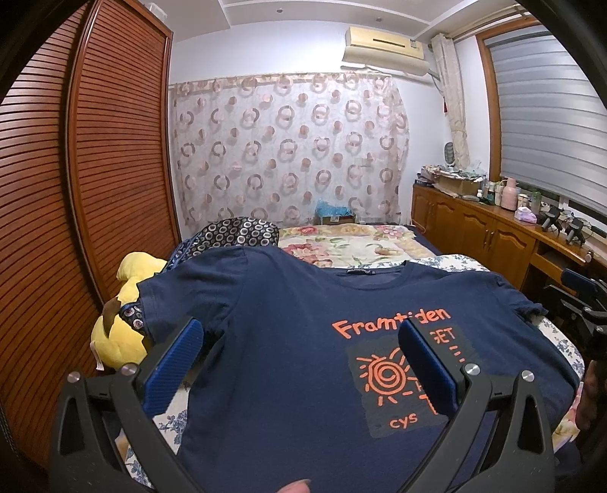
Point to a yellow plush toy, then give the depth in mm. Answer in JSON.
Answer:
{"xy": [121, 341], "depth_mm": 369}

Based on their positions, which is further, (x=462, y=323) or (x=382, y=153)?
(x=382, y=153)

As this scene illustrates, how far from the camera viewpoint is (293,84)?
1724 millimetres

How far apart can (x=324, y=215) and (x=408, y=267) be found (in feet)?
5.449

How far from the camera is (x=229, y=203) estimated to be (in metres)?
2.106

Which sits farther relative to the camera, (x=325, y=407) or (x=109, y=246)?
(x=109, y=246)

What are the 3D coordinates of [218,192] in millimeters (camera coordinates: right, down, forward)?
(-785, -555, 2058)

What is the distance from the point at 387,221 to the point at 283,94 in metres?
1.596

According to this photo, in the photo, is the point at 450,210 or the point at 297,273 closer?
the point at 297,273

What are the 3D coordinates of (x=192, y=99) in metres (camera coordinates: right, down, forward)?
(-1.026, -1.431, 1.667)

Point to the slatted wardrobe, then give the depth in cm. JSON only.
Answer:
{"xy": [114, 152], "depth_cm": 62.6}

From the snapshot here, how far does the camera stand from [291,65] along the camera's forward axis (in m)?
1.643

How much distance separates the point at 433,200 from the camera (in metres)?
1.857

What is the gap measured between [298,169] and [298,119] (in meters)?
0.476

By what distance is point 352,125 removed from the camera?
1.912 metres

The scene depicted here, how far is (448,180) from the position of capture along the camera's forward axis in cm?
160.6

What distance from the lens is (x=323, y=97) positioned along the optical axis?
1.791m

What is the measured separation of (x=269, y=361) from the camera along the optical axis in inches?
9.66

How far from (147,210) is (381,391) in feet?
3.761
